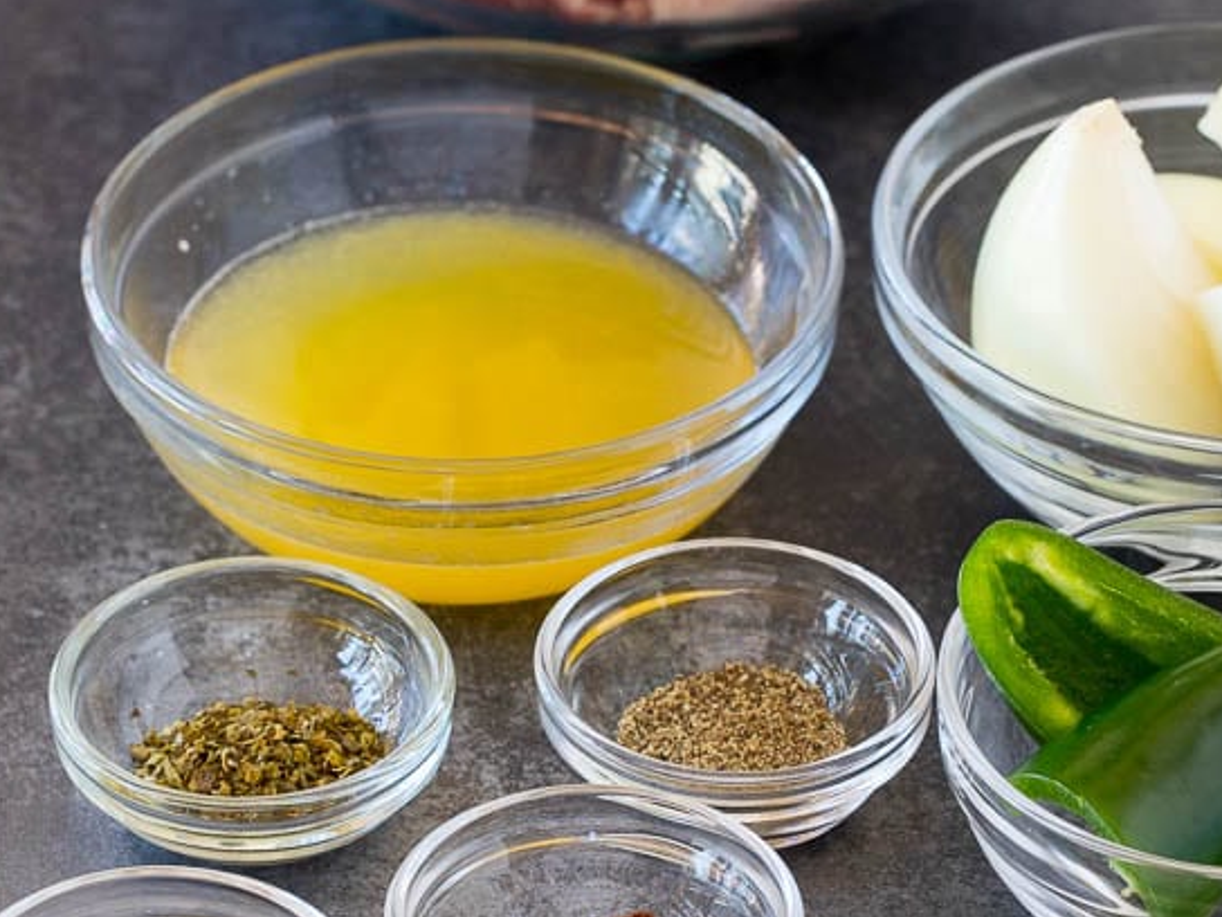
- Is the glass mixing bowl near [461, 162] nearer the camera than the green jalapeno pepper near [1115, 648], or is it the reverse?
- The green jalapeno pepper is closer to the camera.
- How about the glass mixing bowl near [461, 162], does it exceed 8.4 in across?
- no
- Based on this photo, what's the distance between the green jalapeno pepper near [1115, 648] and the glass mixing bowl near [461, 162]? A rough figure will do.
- They're about 7 in apart.
